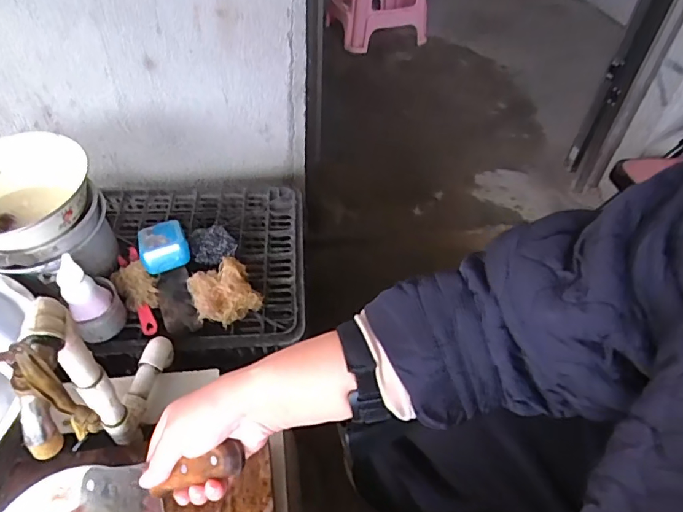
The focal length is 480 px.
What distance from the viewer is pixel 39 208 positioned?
692 mm

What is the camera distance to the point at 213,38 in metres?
0.84

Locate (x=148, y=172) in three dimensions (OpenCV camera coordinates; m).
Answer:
(-0.424, -0.183, 1.016)

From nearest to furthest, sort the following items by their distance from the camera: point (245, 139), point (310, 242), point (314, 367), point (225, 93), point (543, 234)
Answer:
point (543, 234) < point (314, 367) < point (225, 93) < point (245, 139) < point (310, 242)

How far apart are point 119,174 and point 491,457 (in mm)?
907

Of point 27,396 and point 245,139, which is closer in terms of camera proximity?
point 27,396

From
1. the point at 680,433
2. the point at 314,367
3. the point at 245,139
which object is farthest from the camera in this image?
the point at 245,139

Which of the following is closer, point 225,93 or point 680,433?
point 680,433

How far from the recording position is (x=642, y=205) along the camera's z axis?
0.27 meters

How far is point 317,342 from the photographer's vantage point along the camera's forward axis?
36.5cm

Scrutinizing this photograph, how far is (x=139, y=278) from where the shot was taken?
71.8cm

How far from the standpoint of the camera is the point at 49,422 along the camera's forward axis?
12.75 inches

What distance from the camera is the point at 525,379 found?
13.17 inches

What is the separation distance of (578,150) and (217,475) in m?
1.32

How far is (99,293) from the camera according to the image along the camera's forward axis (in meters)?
0.65

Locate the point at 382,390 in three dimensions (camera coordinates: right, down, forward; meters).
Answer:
(0.029, 0.097, 0.346)

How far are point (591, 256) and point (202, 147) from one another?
876 mm

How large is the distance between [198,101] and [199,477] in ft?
2.50

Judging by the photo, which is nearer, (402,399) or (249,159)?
(402,399)

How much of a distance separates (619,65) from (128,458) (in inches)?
50.91

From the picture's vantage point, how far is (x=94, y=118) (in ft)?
2.98

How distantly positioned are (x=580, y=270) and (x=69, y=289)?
60.2 cm

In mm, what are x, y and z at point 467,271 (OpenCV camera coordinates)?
(90, 11, 352)
